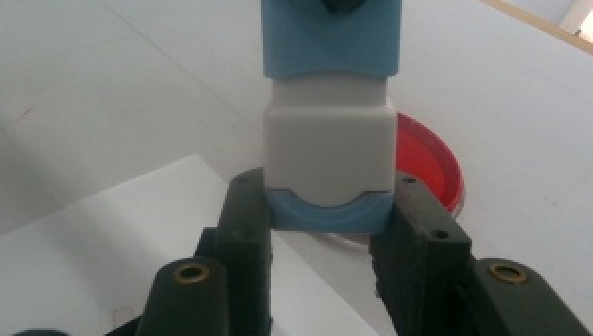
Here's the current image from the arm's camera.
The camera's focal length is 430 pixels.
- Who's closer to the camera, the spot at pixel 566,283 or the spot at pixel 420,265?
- Depth-wise, of the spot at pixel 566,283 and the spot at pixel 420,265, the nearer is the spot at pixel 420,265.
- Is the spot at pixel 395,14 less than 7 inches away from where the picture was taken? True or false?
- true
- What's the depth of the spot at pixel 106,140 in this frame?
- The scene depth at the spot at pixel 106,140 is 7.1 inches.
